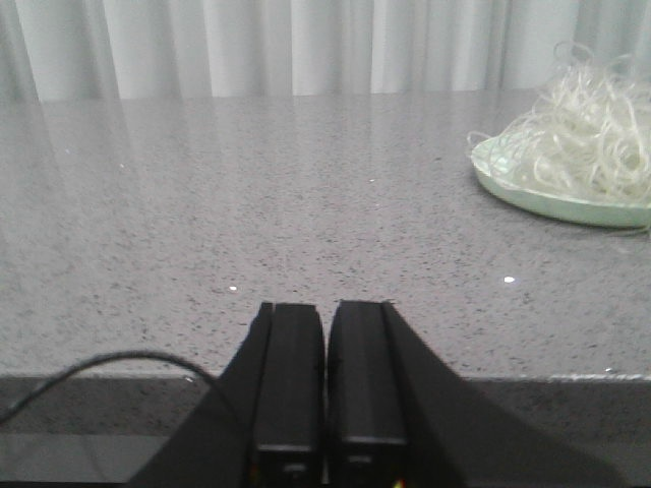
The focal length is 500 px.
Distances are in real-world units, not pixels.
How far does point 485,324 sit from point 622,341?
0.06m

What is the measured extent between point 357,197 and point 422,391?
348 millimetres

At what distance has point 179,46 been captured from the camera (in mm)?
816

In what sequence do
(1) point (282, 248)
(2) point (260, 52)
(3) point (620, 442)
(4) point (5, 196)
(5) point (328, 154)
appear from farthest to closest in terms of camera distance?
(2) point (260, 52) → (5) point (328, 154) → (4) point (5, 196) → (1) point (282, 248) → (3) point (620, 442)

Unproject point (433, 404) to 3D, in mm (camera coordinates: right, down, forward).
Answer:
(16, 27, 73)

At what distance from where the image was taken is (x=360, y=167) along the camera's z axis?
0.49 metres

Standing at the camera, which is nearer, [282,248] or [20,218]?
[282,248]

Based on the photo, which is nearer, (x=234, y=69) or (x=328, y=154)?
(x=328, y=154)

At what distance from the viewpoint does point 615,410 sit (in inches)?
9.06

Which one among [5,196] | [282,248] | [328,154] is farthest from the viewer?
[328,154]

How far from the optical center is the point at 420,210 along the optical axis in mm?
394

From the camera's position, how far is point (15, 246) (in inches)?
14.08

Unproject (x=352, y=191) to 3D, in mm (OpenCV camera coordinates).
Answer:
(23, -26, 434)

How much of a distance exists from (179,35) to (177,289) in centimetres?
63.0

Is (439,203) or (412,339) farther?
(439,203)

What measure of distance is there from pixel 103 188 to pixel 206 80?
17.00 inches

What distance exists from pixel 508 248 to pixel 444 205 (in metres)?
0.08

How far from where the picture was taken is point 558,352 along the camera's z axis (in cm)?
24.0

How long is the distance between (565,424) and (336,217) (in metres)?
0.21

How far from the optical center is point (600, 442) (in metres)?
0.24

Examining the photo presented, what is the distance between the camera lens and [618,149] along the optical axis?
34.6 centimetres

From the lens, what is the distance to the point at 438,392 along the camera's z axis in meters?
0.08

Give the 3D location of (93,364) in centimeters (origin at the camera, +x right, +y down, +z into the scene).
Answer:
(-8.2, 5.0, 17.7)
